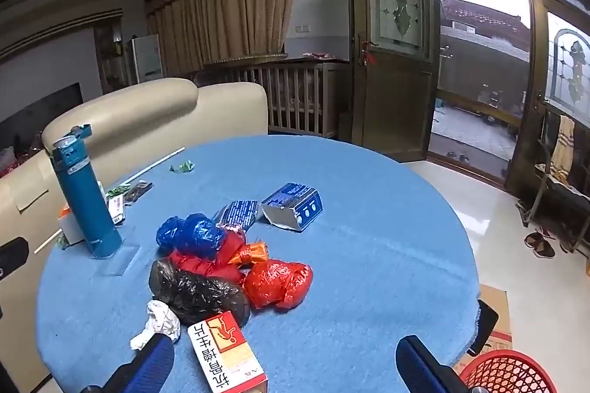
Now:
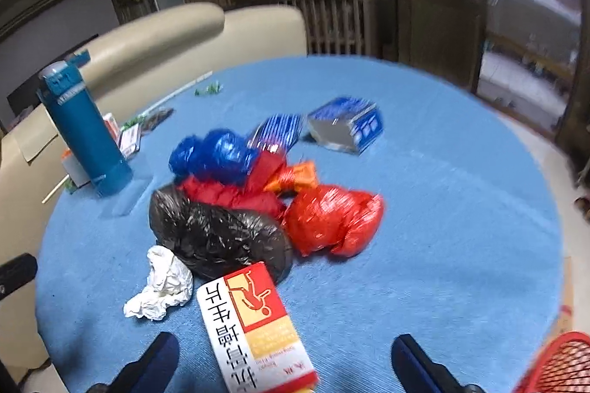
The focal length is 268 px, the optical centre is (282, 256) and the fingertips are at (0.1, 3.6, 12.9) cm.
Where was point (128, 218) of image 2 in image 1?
[122, 278]
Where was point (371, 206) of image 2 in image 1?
[303, 274]
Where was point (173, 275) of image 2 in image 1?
[168, 320]
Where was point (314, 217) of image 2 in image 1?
[263, 282]
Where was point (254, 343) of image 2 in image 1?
[227, 359]
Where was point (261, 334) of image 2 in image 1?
[230, 353]
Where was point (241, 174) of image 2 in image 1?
[213, 251]
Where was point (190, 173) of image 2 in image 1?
[174, 248]
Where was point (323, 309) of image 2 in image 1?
[271, 344]
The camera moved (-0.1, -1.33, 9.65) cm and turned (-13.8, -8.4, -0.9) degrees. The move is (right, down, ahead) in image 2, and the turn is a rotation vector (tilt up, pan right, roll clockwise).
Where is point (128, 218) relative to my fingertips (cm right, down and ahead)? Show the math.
Same point in image 1: (122, 278)
Lens distortion: too large to triangulate
Depth ~ 28.8 cm
Right of the camera ~ -18.9 cm
Down from the camera ~ -4.7 cm
From the fingertips = (right, down, depth) - fingertips = (-18.9, -4.7, 28.8) - (0.1, 3.6, 12.9) = (-19.0, -8.3, 15.9) cm
Between the fingers? no
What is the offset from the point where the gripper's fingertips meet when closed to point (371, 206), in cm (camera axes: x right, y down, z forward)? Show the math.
Same point in image 1: (303, 274)
Lens distortion: too large to triangulate
Depth ~ 19.3 cm
Right of the camera ~ 6.7 cm
Down from the camera ~ -3.8 cm
From the fingertips = (right, down, depth) - fingertips = (6.7, -3.8, 19.3) - (0.1, 3.6, 12.9) = (6.6, -7.4, 6.4) cm
Between the fingers? no
